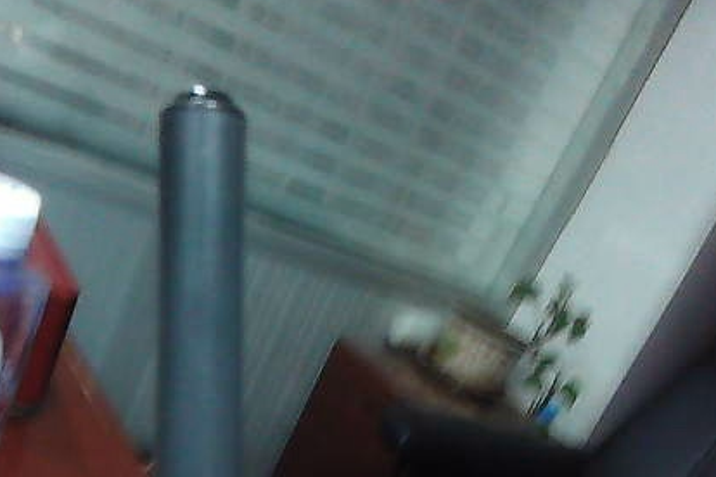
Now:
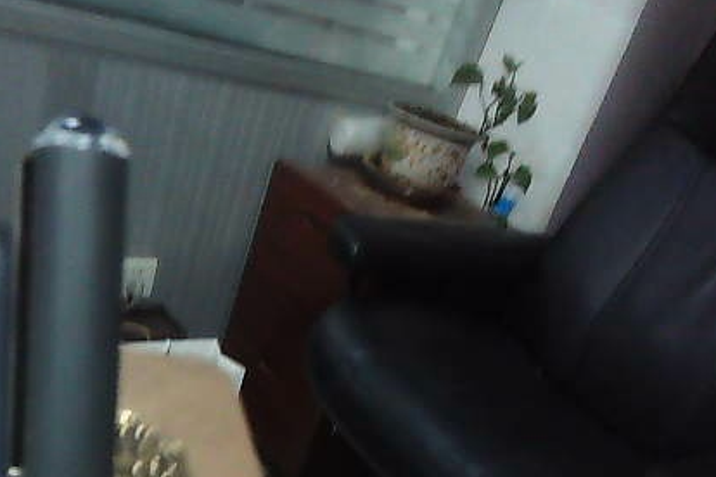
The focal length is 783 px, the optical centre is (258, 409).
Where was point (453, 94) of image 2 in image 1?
[507, 307]
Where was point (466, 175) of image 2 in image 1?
[512, 383]
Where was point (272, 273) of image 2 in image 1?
[317, 443]
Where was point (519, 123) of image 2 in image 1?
[569, 343]
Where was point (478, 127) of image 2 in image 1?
[528, 340]
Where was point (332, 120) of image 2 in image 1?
[394, 312]
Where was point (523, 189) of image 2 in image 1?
[567, 405]
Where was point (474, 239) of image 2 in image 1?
[517, 445]
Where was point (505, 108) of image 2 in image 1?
[556, 327]
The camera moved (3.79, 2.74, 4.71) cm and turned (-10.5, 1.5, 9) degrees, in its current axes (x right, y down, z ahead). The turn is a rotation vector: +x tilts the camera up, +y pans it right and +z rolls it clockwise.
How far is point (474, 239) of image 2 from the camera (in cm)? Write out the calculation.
Match in image 1: (517, 445)
Lens distortion: small
Corrected for the turn = (517, 445) rotated by (10.5, -1.5, -9) degrees = (489, 262)
Disparity in y = 262 - 239 = 23 px
Pixels from centre = 262 - 409 = -147 px
Depth = (focal length * move down - pixels from centre * move ahead) / disparity = (783 * 2.74 - (-147) * 4.71) / 23 = (2145.42 - (-692.37)) / 23 = 2837.79 / 23 = 123.4 cm
